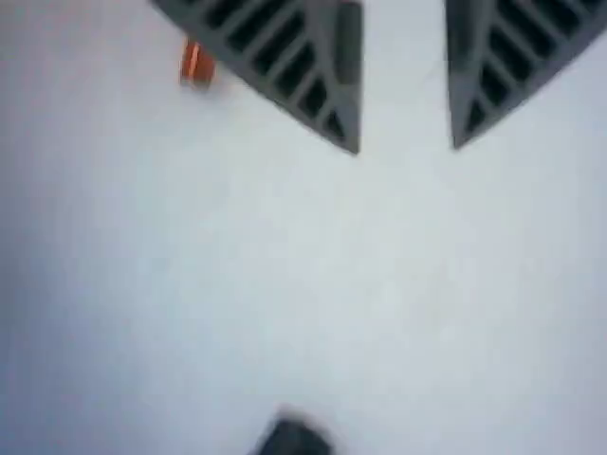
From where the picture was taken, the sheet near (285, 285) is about 25.5 centimetres away.
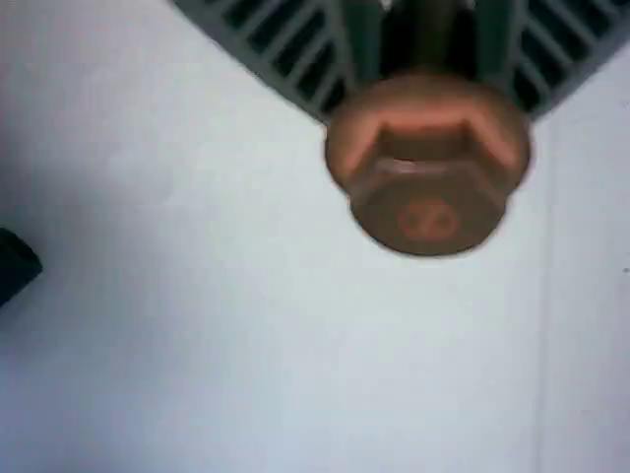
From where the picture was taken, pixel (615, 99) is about 28.3 centimetres away.
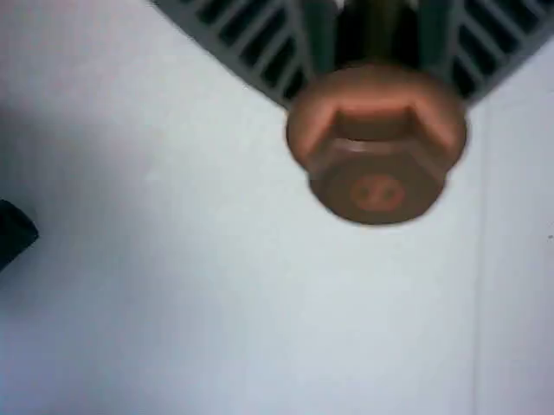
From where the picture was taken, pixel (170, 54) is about 28.7 centimetres away.
